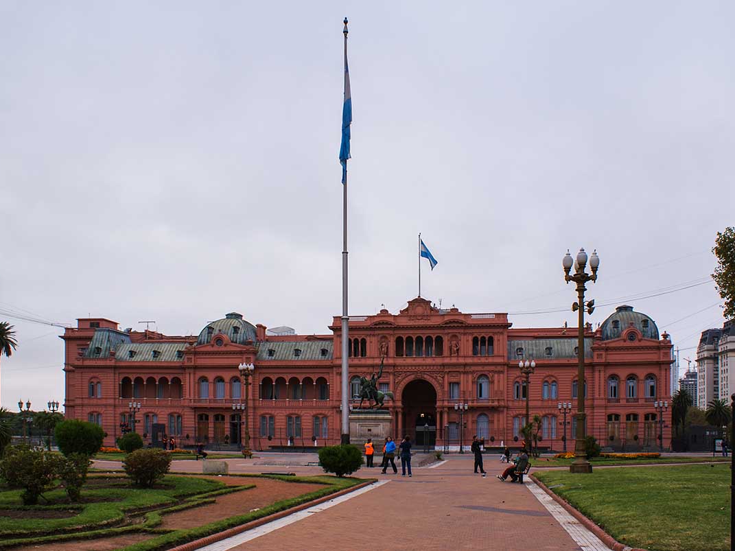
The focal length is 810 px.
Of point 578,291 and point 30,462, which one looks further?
point 578,291

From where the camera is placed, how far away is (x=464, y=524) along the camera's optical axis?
1908 cm

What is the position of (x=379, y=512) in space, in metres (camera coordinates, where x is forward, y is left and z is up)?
(21.55, -0.33, -6.30)

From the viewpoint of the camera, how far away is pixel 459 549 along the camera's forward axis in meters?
15.4

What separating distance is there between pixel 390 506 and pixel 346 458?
9.17 m

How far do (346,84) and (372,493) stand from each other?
70.3ft

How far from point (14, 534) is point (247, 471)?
2550cm

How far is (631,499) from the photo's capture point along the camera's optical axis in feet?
71.3

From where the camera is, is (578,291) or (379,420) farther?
(379,420)

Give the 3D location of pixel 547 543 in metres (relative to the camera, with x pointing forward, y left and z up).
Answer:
(16.37, -3.64, -5.42)

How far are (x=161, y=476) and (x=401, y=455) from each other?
15.0 metres

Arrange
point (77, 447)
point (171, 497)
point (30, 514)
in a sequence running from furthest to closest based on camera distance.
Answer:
point (77, 447), point (171, 497), point (30, 514)

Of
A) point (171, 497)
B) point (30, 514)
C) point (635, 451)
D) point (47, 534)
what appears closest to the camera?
point (47, 534)

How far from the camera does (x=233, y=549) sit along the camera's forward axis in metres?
15.3

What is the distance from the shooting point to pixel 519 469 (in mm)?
33122

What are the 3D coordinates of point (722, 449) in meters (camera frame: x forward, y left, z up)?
(64.93, -28.48, -13.99)

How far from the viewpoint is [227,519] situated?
60.0 ft

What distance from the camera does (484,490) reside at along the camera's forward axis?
29.2m

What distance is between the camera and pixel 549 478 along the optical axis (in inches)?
1265

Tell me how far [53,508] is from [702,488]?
60.0ft

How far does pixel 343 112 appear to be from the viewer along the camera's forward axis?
133 ft

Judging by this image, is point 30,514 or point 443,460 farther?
point 443,460

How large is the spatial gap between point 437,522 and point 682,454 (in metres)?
56.5
